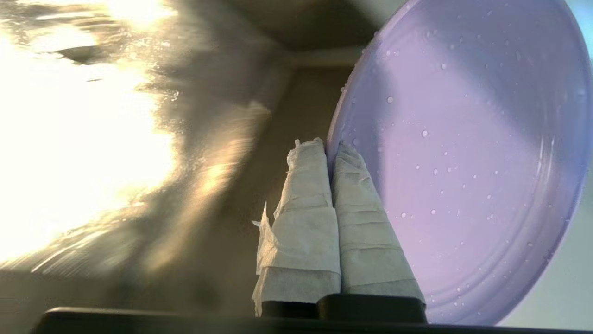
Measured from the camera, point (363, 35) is 30 centimeters away.
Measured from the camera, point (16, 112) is 32 centimeters away.
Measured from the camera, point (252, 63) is 42 centimeters away.
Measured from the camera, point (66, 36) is 32 centimeters away.
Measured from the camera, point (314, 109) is 37 centimeters away.
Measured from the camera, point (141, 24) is 35 centimeters away.
